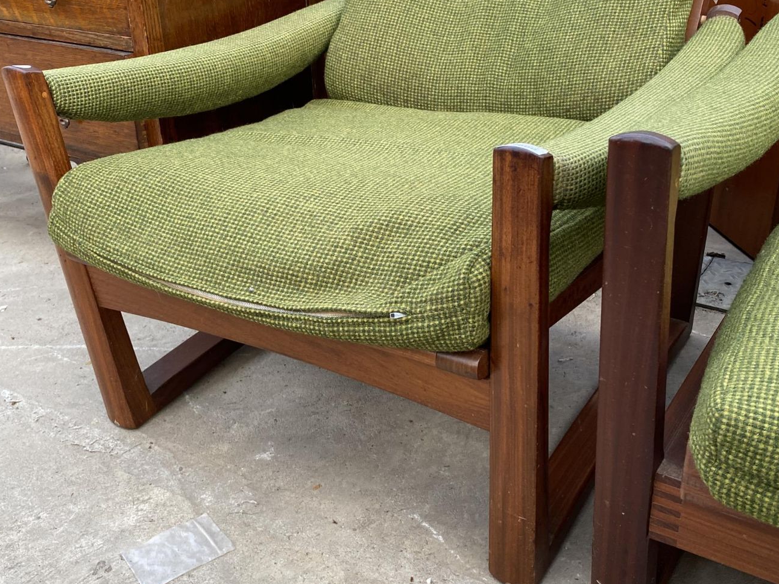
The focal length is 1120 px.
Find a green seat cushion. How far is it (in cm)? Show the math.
Position in the image: (318, 220)
Endpoints: (50, 220), (601, 225)
Apparent size = √((601 - 50)² + (225 - 220)²) = 551 px
True size ≈ 62.4 cm
Distance = focal length · true size / apparent size = 1120 · 62.4 / 551 = 126.8 cm
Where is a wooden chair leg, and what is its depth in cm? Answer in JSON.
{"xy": [633, 376], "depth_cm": 109.3}
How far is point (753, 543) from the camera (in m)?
1.080
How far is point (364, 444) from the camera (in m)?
1.574
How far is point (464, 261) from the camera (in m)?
1.121
